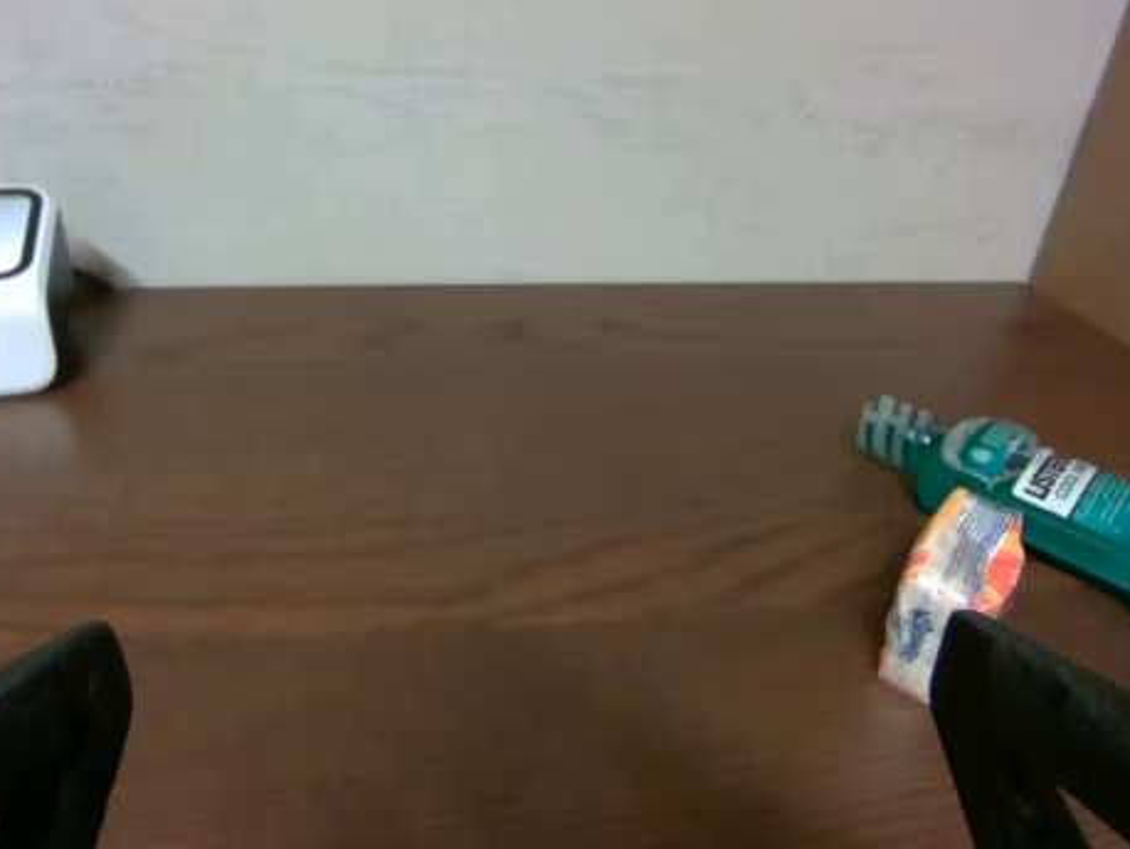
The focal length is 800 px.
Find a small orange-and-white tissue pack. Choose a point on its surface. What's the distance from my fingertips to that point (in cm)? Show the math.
Where the fingertips would meet: pixel (514, 694), depth ≈ 9.5 cm
Small orange-and-white tissue pack: pixel (963, 561), depth ≈ 29.8 cm
Ahead = object depth − fingertip depth = 29.8 − 9.5 = 20.3 cm
Right of the fingertips ≈ 16.8 cm
Down from the fingertips ≈ 2.5 cm
Straight-line distance = √(ahead² + right² + down²) = √(20.3² + 16.8² + 2.5²) = 26.5 cm
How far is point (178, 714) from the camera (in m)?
0.282
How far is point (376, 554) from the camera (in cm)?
35.9
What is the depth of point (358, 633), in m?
0.319
